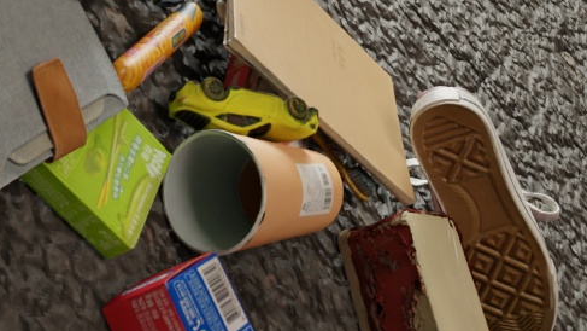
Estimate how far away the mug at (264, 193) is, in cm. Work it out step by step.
Edges: (162, 193), (344, 193)
Actual size ≈ 12.1 cm
Size in pixels = 344 - 162 = 182 px
Focal length ≈ 1110 px
Depth = focal length × actual size / size in pixels = 1110 × 12.1 / 182 = 73.8 cm
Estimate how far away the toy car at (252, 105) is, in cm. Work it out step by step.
Edges: (171, 97), (318, 122)
Actual size ≈ 10.2 cm
Size in pixels = √((318 - 171)² + (122 - 97)²) = 149 px
Depth = focal length × actual size / size in pixels = 1110 × 10.2 / 149 = 76.0 cm
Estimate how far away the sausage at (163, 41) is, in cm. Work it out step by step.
Edges: (118, 79), (201, 9)
Actual size ≈ 7.3 cm
Size in pixels = √((201 - 118)² + (79 - 9)²) = 109 px
Depth = focal length × actual size / size in pixels = 1110 × 7.3 / 109 = 74.3 cm
